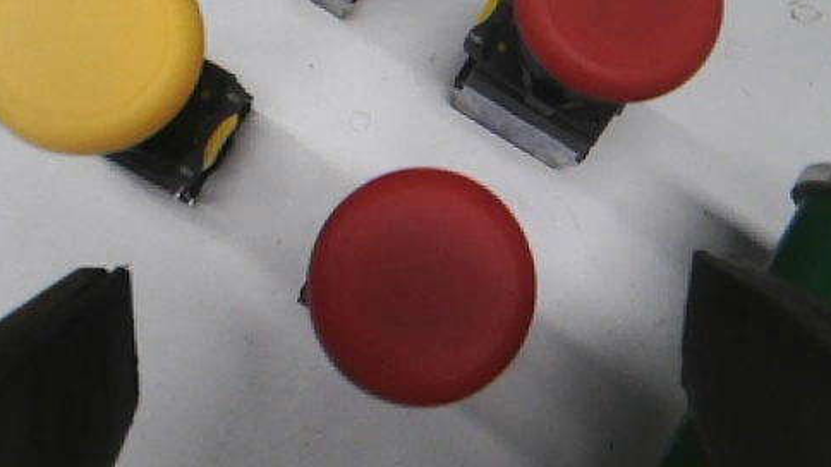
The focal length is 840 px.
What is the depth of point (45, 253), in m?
0.21
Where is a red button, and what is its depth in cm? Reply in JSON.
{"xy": [421, 266], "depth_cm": 13.9}
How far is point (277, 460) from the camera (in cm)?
20.1
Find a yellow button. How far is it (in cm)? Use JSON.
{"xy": [86, 43], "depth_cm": 14.1}
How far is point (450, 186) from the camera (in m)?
0.14
